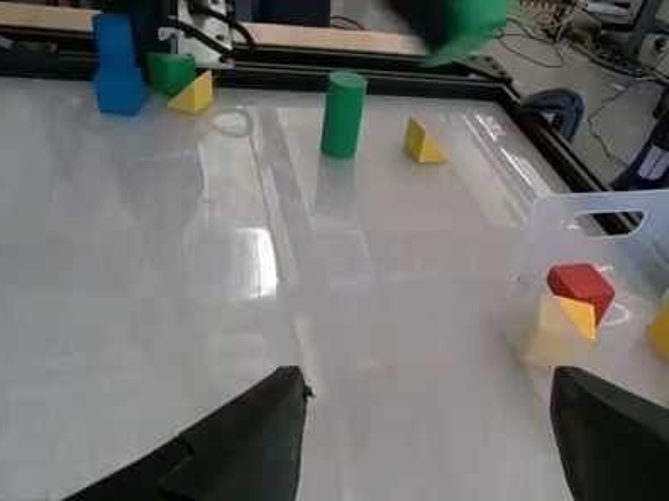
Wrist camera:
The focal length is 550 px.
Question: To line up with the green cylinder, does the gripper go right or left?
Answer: left

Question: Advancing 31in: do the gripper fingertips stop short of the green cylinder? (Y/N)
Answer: N

